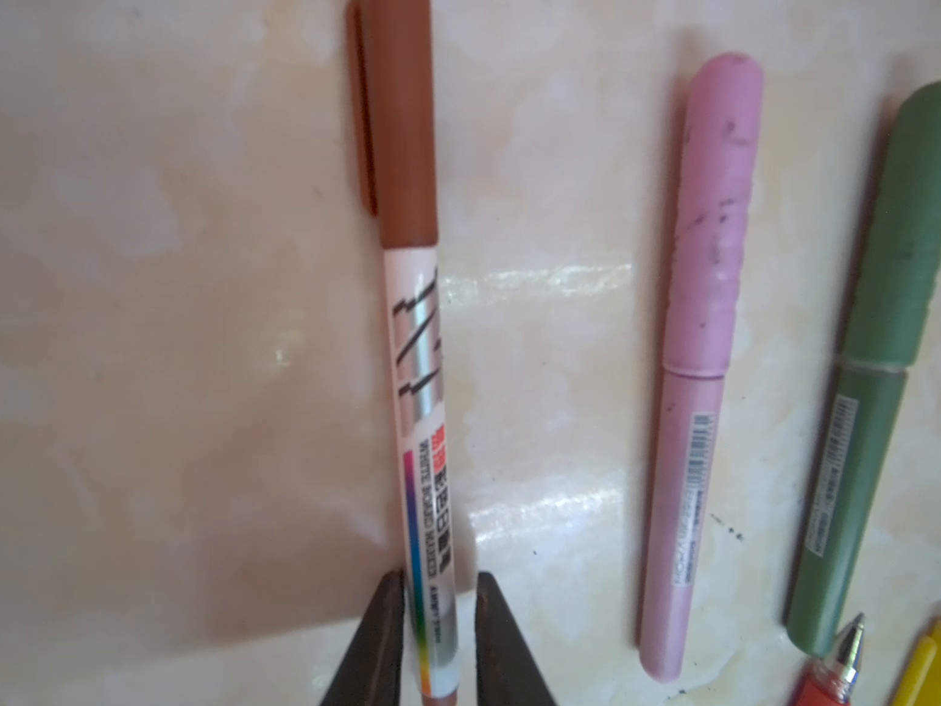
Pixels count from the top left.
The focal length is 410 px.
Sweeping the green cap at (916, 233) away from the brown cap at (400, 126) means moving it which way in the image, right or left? Right.
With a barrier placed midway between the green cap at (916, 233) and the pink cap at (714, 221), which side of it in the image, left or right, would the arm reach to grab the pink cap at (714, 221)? Left.
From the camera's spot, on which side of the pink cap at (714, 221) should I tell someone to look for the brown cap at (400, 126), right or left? Left.
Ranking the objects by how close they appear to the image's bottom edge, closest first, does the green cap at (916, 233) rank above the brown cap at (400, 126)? Yes.
